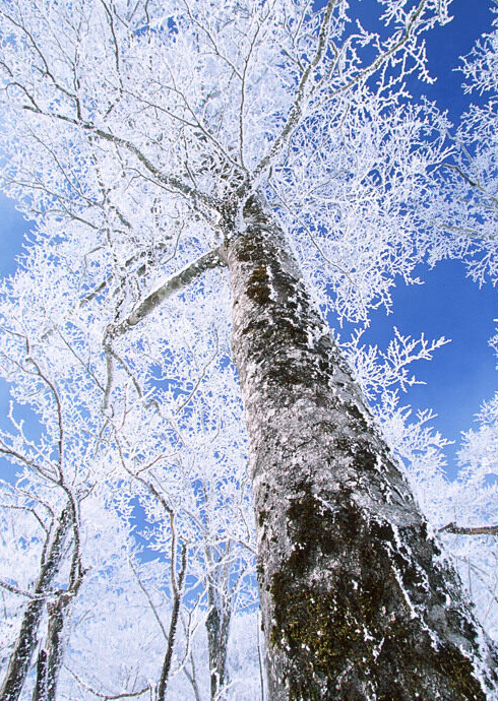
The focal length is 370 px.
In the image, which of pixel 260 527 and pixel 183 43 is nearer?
pixel 260 527

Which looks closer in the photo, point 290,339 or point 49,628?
point 290,339

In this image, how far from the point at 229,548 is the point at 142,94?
727 centimetres

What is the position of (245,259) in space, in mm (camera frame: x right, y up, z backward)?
(-17, 531, -2176)

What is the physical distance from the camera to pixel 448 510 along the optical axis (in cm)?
1138

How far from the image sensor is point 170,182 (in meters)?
3.35

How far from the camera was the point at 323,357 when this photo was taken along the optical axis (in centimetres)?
143

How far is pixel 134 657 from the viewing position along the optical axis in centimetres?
1332

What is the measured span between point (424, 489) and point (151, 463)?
8.40 metres

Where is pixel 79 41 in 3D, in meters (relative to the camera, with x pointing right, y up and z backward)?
(-1.77, 3.25, -4.03)

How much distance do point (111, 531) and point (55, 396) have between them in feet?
36.9

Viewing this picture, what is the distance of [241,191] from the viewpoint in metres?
2.98

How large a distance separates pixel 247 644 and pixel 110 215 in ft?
60.4

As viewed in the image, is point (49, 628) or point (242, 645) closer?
point (49, 628)

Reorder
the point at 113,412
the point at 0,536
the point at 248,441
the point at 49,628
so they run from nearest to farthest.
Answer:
the point at 248,441 → the point at 49,628 → the point at 113,412 → the point at 0,536

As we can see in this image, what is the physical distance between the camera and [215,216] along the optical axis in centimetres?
285

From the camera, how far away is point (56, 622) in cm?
308

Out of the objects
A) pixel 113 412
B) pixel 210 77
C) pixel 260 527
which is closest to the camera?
pixel 260 527

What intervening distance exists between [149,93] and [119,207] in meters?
1.83

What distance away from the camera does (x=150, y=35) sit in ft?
11.8

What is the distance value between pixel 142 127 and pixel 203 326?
256cm

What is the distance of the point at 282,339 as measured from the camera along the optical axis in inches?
59.0

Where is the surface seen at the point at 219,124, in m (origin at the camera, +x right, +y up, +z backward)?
(-0.40, 3.09, -5.14)
